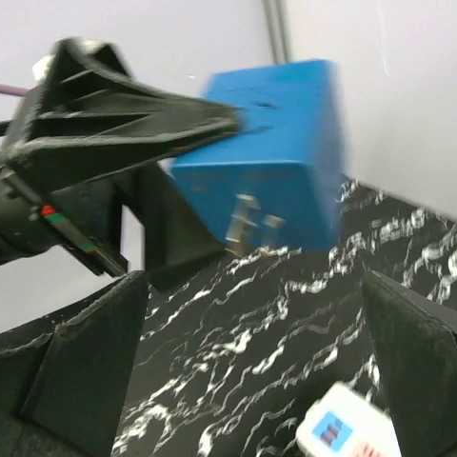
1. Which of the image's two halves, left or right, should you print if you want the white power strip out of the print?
left
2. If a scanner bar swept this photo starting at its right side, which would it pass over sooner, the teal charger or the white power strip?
the white power strip
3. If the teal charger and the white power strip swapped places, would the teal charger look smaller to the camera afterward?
yes
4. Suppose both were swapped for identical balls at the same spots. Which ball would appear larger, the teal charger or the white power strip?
the teal charger
